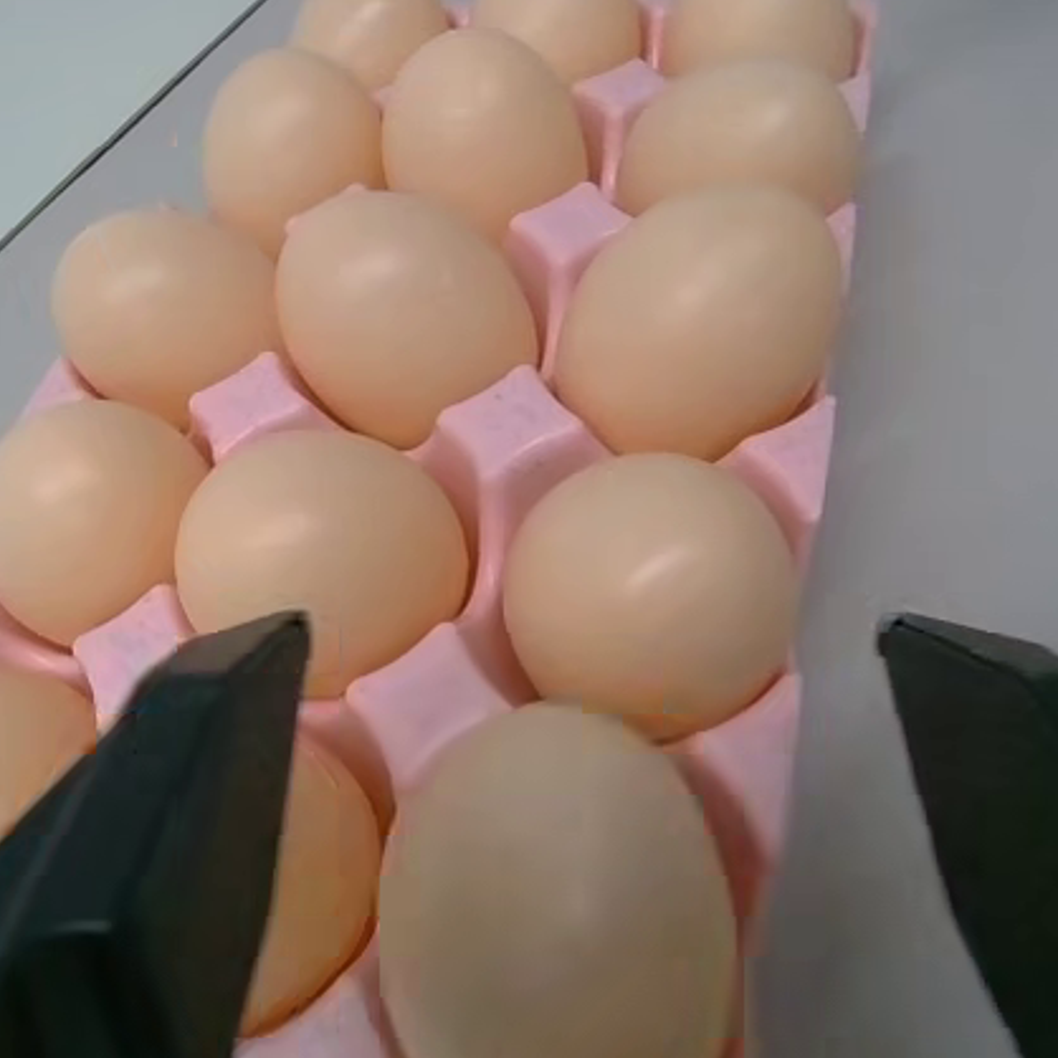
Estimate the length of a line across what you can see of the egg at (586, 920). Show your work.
Real size ≈ 3.7 cm
Opposite edges: (384, 997), (722, 870)
Apparent size = √((722 - 384)² + (997 - 870)²) = 361 px
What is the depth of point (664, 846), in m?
0.09
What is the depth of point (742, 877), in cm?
11.6
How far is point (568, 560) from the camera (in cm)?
12.5
